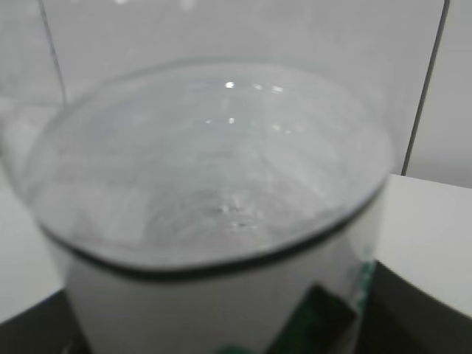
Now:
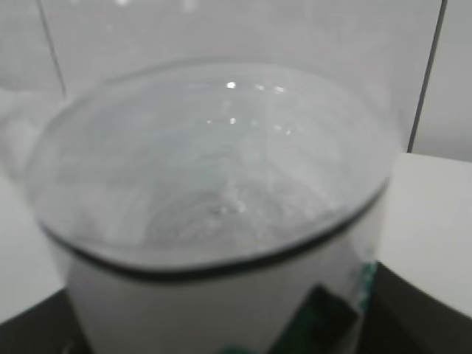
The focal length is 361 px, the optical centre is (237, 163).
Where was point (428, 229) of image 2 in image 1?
[419, 255]
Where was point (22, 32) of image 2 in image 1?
[26, 46]
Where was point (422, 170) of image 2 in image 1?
[414, 194]
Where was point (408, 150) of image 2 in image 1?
[403, 173]
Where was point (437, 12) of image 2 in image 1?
[432, 43]
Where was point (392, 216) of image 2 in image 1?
[385, 241]
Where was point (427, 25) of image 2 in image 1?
[421, 55]
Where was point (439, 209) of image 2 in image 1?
[430, 234]
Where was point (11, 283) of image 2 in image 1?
[13, 302]
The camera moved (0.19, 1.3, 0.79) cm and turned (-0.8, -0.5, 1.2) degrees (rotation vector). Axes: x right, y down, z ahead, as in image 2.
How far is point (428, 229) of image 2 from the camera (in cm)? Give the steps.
In image 1: (419, 255)
Lens distortion: small
With the camera's turn undone = (419, 255) rotated by (0.8, 0.5, -1.2) degrees = (424, 246)
Parallax in y = 246 − 229 = 17 px
Pixels from centre = 246 − 163 = 83 px
Depth = (focal length × move down − pixels from centre × move ahead) / parallax = (361 × 1.3 − 83 × 0.79) / 17 = (469.3 − 65.57) / 17 = 403.73 / 17 = 23.7 cm
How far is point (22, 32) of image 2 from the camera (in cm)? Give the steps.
In image 1: (26, 46)
Lens distortion: small
With the camera's turn undone = (26, 46) rotated by (0.8, 0.5, -1.2) degrees = (27, 45)
Parallax in y = 45 − 32 = 13 px
Pixels from centre = 45 − 163 = -118 px
Depth = (focal length × move down − pixels from centre × move ahead) / parallax = (361 × 1.3 − (-118) × 0.79) / 13 = (469.3 − (-93.22)) / 13 = 562.52 / 13 = 43.3 cm
